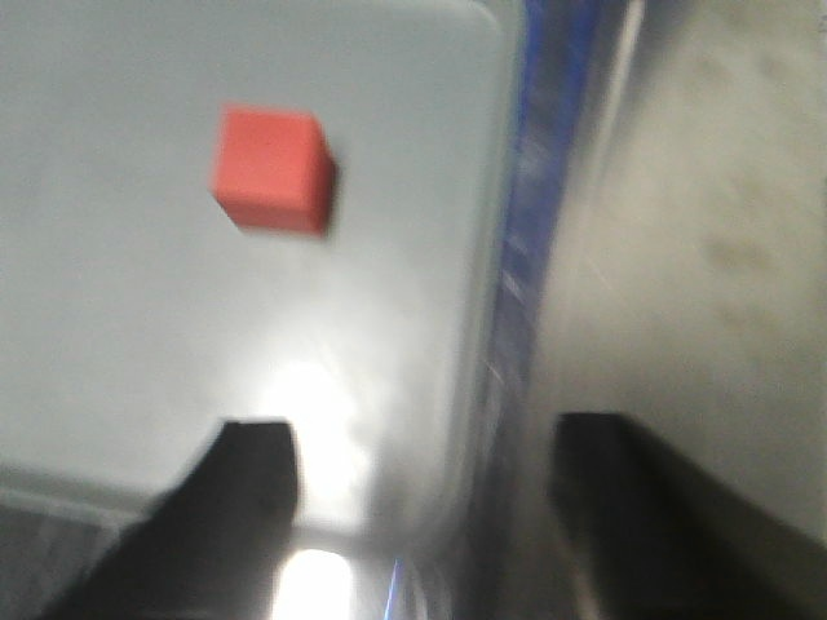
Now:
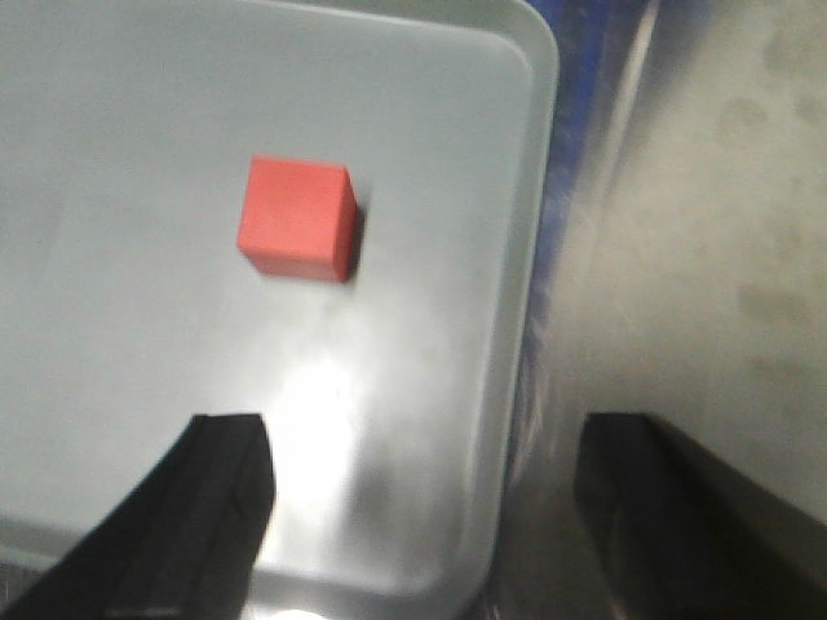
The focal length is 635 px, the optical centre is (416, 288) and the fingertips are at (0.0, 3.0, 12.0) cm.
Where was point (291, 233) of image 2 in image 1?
[264, 180]
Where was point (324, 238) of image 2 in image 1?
[297, 185]
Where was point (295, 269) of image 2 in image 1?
[270, 219]
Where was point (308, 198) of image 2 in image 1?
[279, 146]
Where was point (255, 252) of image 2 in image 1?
[229, 199]
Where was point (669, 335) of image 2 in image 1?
[639, 288]
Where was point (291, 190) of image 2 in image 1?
[263, 139]
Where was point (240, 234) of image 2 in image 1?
[215, 181]
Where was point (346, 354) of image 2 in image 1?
[324, 307]
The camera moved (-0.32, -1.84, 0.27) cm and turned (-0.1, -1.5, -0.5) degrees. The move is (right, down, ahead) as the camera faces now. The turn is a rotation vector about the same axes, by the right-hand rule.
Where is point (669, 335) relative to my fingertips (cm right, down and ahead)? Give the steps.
Same point in image 1: (639, 288)
Lens distortion: small
Without the rotation = (639, 288) rotated by (0.1, 1.5, 0.5) degrees = (658, 289)
Shift in y = 289 - 335 = -46 px
Pixels from centre = 289 - 288 = 1 px
Depth = (focal length * move down - pixels from centre * move ahead) / shift = (635 * (-1.84) - 1 * 0.27) / (-46) = (-1168.4 - 0.27) / (-46) = -1168.67 / (-46) = 25.4 cm
Right of the camera = (x - centre x) * depth / focal length = (669 - 416) * 25.4 / 635 = 10.1 cm
Down from the camera = (y - centre y) * depth / focal length = (335 - 288) * 25.4 / 635 = 1.9 cm
From the fingertips = (right, down, depth) - fingertips = (10.1, 1.9, 25.4) - (0.0, 3.0, 12.0) = (10.1, -1.1, 13.4) cm
Between the fingers? no
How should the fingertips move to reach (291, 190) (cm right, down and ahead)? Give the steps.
Same point in image 1: (263, 139)
Lens distortion: small
Without the rotation = (263, 139) rotated by (0.1, 1.5, 0.5) degrees = (282, 137)
Shift in y = 137 - 190 = -53 px
Pixels from centre = 137 - 288 = -151 px
Depth = (focal length * move down - pixels from centre * move ahead) / shift = (635 * (-1.84) - (-151) * 0.27) / (-53) = (-1168.4 - (-40.77)) / (-53) = -1127.63 / (-53) = 21.3 cm
Right of the camera = (x - centre x) * depth / focal length = (291 - 416) * 21.3 / 635 = -4.2 cm
Down from the camera = (y - centre y) * depth / focal length = (190 - 288) * 21.3 / 635 = -3.3 cm
From the fingertips = (right, down, depth) - fingertips = (-4.2, -3.3, 21.3) - (0.0, 3.0, 12.0) = (-4.2, -6.3, 9.3) cm
Between the fingers? no
